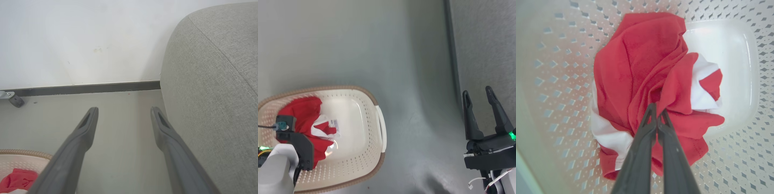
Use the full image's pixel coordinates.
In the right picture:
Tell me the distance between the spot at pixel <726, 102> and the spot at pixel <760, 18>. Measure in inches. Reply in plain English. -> The segment joining the spot at pixel <726, 102> and the spot at pixel <760, 18> has a length of 5.4 inches.
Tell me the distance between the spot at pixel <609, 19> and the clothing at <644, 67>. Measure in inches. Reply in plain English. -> The segment joining the spot at pixel <609, 19> and the clothing at <644, 67> has a length of 2.9 inches.
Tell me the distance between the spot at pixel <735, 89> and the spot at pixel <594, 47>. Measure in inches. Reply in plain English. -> The segment joining the spot at pixel <735, 89> and the spot at pixel <594, 47> has a length of 9.7 inches.
